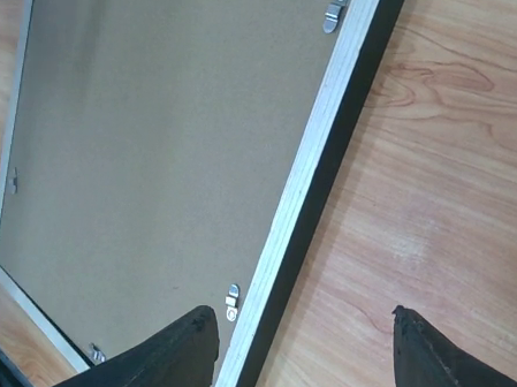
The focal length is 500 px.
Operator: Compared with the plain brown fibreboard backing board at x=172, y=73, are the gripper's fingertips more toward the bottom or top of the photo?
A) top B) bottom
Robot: B) bottom
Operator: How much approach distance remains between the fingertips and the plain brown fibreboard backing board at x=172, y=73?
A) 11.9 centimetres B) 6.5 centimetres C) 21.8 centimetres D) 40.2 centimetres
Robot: C) 21.8 centimetres
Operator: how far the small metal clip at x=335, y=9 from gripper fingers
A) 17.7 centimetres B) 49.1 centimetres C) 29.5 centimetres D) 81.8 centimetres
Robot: A) 17.7 centimetres
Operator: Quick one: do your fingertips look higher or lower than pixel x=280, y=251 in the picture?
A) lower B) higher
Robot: A) lower
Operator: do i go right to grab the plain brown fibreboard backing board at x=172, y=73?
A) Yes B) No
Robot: B) No
